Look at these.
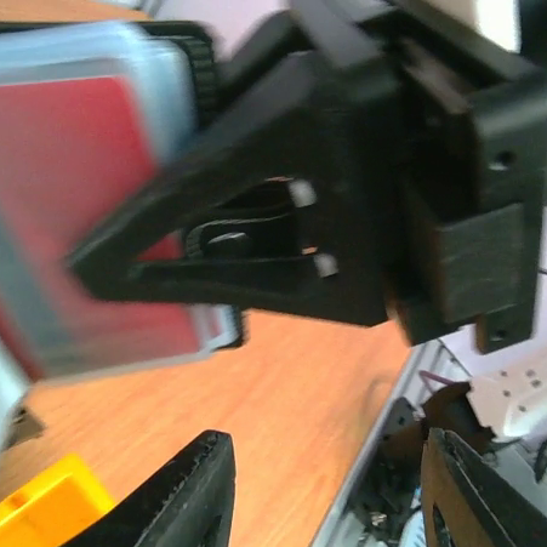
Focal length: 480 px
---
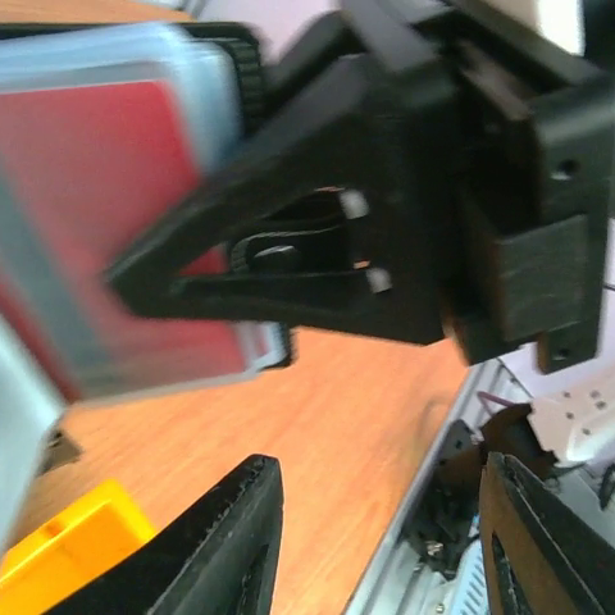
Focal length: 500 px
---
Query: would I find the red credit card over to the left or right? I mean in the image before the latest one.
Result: Left.
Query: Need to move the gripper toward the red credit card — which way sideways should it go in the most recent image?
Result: Left.
